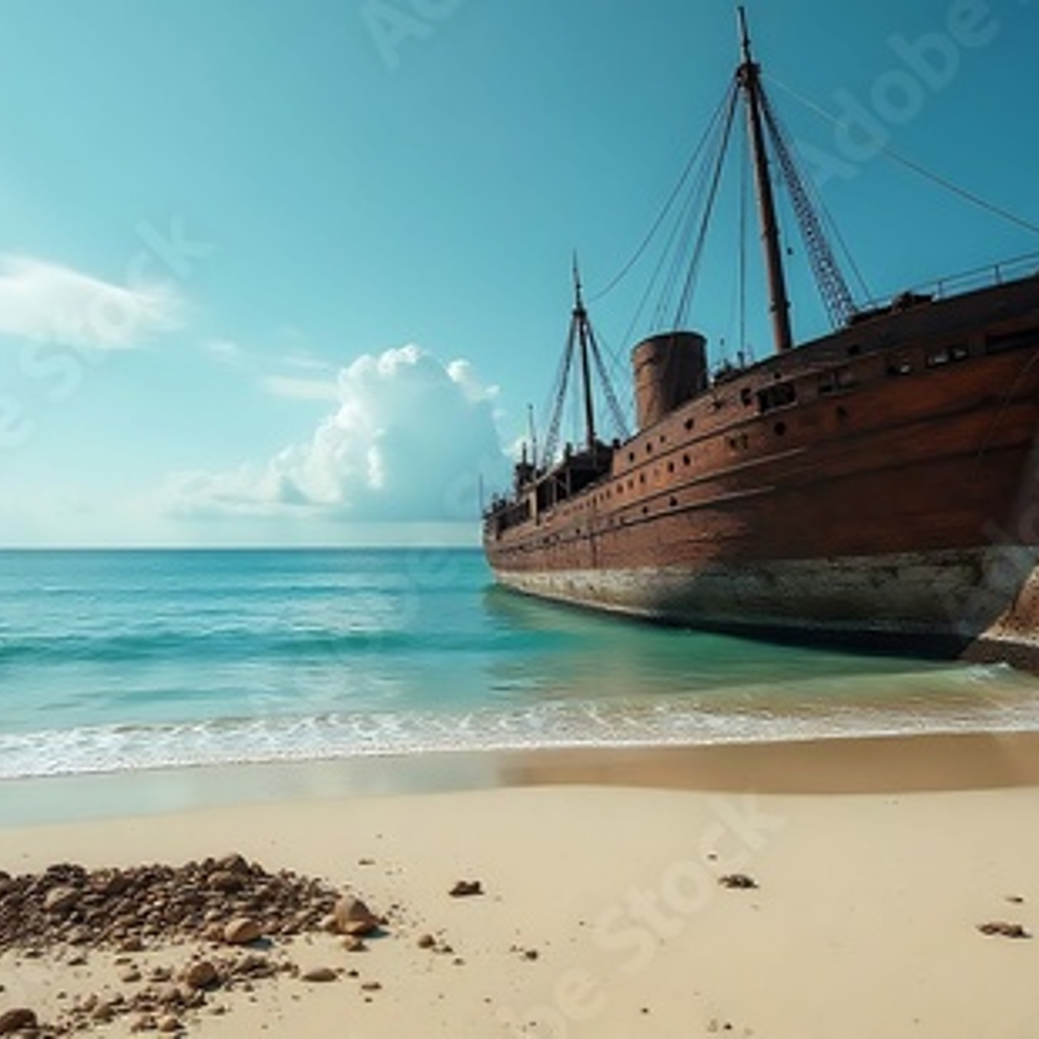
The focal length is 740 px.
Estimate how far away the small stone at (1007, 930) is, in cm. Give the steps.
Endpoints: (977, 927), (1031, 935)
Actual span ≈ 34.3 cm
Span in the image = √((1031 − 977)² + (935 − 927)²) = 55 px
Distance = focal length × actual span / span in the image = 740 × 34.3 / 55 = 461.5 cm
